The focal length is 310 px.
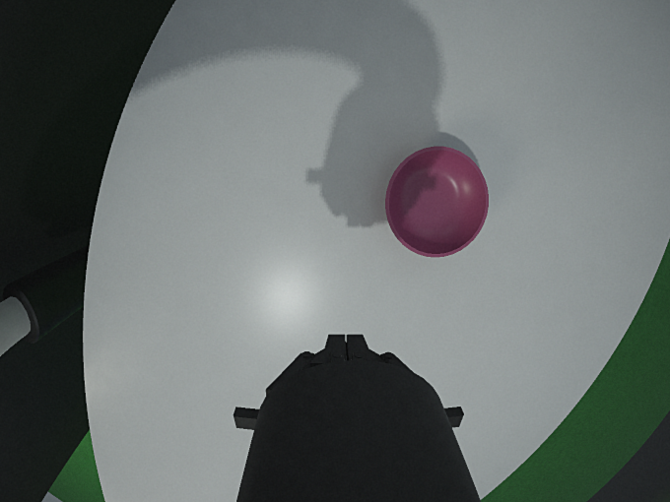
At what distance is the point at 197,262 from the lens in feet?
0.878

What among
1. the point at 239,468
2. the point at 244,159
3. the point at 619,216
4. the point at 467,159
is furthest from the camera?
the point at 239,468

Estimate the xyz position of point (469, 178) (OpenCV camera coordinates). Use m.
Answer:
(0.114, -0.061, 0.240)

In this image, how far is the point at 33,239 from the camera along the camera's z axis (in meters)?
0.346

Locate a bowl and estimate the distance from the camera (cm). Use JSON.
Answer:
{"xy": [436, 202], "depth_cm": 25.6}

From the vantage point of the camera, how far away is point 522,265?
11.07 inches

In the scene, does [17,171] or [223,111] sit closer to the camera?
[223,111]

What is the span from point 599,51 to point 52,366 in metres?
1.117

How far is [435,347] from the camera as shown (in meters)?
0.303

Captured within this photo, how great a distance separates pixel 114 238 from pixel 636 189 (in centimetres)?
62.0

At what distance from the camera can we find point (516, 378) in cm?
32.5

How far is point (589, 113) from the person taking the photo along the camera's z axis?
237 millimetres

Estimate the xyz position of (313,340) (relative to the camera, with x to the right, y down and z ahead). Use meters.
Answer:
(-0.021, 0.087, 0.294)

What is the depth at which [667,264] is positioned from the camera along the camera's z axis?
112.9 cm

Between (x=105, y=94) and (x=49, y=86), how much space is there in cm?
14.1

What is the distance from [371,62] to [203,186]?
17.9 cm

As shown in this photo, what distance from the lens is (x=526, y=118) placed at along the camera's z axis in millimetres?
240

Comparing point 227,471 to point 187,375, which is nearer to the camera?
point 187,375
